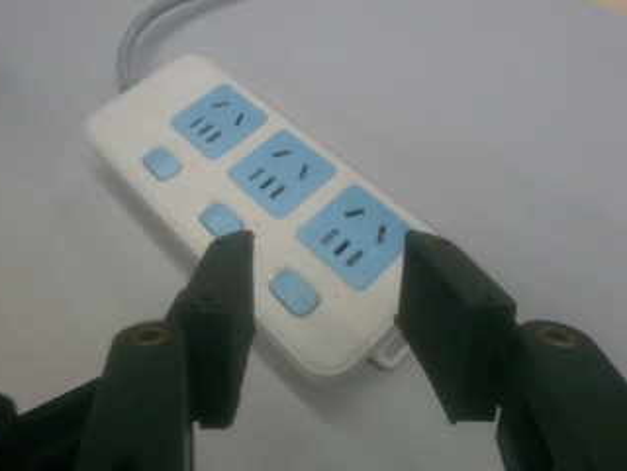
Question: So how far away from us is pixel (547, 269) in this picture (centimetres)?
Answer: around 18.8 cm

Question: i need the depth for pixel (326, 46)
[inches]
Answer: around 10.0 in

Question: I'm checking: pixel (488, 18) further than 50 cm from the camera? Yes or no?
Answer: no

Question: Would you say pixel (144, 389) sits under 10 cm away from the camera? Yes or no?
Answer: yes

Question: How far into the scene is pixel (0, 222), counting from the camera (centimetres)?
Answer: around 20.1 cm

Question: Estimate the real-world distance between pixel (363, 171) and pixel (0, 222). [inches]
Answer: around 7.2 in

